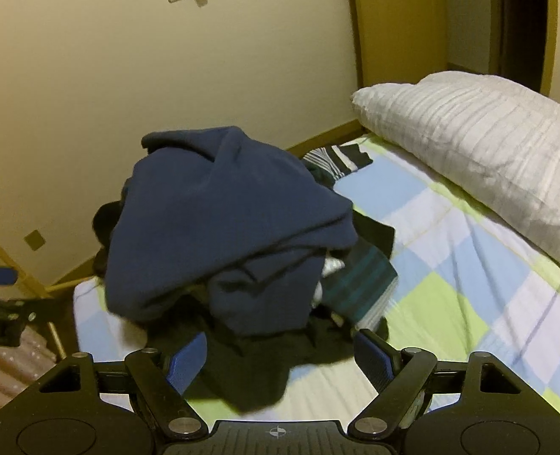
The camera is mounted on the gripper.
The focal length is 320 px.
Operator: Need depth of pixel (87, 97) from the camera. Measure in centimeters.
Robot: Somewhere near 101.8 centimeters.
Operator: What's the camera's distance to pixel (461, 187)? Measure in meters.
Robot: Its depth is about 0.595 meters.
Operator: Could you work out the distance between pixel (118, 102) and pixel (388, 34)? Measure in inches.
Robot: It's about 56.1 inches.
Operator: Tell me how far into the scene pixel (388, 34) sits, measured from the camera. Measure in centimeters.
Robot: Somewhere near 146.6 centimeters.
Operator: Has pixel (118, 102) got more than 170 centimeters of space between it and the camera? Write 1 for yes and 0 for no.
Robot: 0
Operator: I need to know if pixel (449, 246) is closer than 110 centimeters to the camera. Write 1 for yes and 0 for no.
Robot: 1
